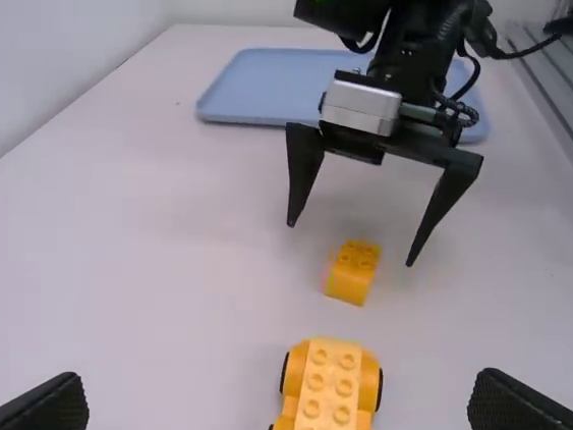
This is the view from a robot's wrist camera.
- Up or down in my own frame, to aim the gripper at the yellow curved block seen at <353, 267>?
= down
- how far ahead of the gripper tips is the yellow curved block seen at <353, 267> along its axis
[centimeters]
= 19.9
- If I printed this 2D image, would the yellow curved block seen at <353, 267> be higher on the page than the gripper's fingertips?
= yes
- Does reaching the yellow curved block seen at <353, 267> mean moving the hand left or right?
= right
